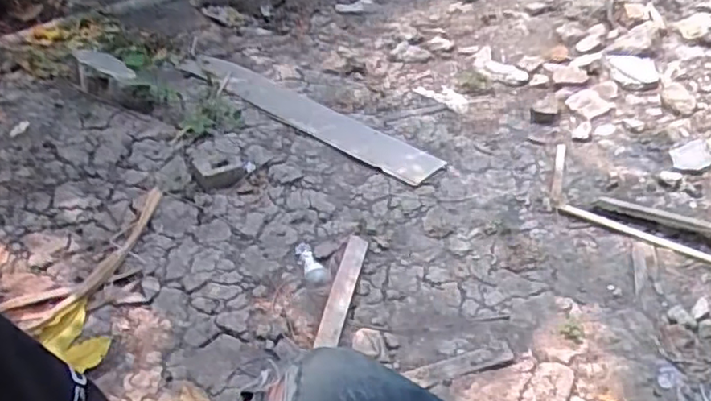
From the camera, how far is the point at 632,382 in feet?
3.331

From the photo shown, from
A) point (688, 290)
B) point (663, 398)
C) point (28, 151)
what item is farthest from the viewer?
point (28, 151)

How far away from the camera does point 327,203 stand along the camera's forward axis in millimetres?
1335

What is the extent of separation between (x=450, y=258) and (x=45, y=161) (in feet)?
2.907

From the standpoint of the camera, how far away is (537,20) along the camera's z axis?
189.2 cm

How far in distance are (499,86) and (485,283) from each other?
2.192ft

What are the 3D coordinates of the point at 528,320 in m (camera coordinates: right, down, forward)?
(0.308, 0.213, 1.123)

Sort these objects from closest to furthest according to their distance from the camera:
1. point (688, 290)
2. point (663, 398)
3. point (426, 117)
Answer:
point (663, 398) < point (688, 290) < point (426, 117)

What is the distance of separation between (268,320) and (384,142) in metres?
0.570

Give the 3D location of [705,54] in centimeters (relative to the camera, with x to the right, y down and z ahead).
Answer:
(92.8, -38.7, 167.0)

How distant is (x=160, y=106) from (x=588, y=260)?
1.039m

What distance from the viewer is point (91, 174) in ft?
4.446

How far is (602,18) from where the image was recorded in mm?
1853

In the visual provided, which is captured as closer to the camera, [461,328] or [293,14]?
[461,328]

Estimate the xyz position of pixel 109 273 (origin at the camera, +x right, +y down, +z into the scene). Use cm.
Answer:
(-44.8, 13.3, 115.0)

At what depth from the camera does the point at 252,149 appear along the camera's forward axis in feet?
4.788

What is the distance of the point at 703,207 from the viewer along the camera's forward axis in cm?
130.6

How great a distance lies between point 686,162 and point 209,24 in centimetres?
142.7

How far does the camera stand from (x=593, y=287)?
118.0cm

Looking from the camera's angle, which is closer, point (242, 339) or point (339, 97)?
point (242, 339)

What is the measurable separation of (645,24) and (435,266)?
1.031 m

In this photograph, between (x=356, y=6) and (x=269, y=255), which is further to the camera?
(x=356, y=6)

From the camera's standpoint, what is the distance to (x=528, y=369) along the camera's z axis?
104.1cm
